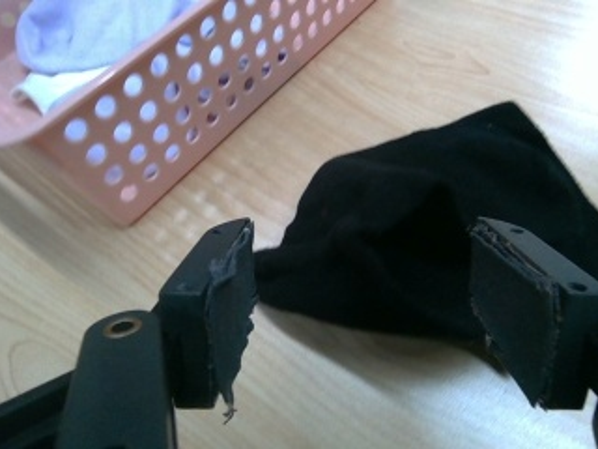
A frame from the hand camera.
(1) Compute the depth of the point at x=311, y=307 in camera coordinates.
Solution: That's 0.182 meters.
(2) Depth estimate for the black cloth seen at x=438, y=204, please.
Solution: Depth: 0.170 meters.
(3) Could you work out the distance between the black cloth seen at x=438, y=204 and the pink basket seen at x=176, y=120?
Solution: Close to 0.134 meters.
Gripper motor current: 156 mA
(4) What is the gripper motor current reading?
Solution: The gripper motor current reads 156 mA.
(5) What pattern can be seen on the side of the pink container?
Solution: Its side has rows of round holes.
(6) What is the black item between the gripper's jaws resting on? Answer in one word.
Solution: Table
(7) Is it the point at x=92, y=85 or the pink basket seen at x=176, y=120 that's closer to the camera?
Solution: The point at x=92, y=85 is the nearer one.
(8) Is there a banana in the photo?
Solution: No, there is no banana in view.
